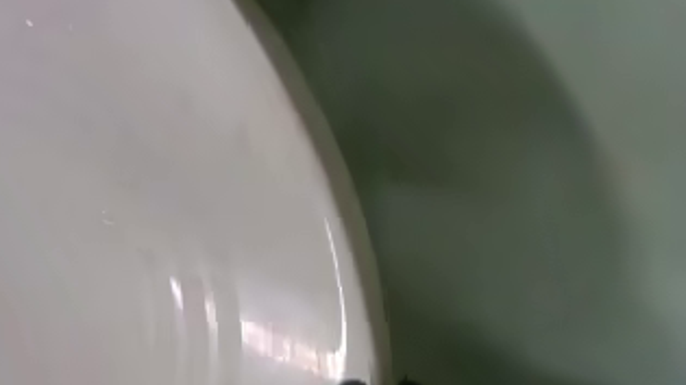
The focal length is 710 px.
Are the camera and pixel (68, 33) separated by more than 0.2m? Answer yes or no.

no

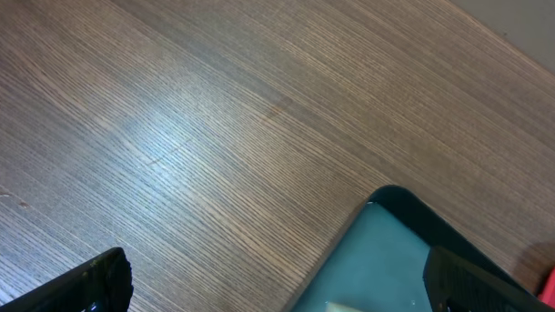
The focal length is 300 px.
Are the camera and pixel (56, 299) separated by more than 0.032m? Answer yes or no.

yes

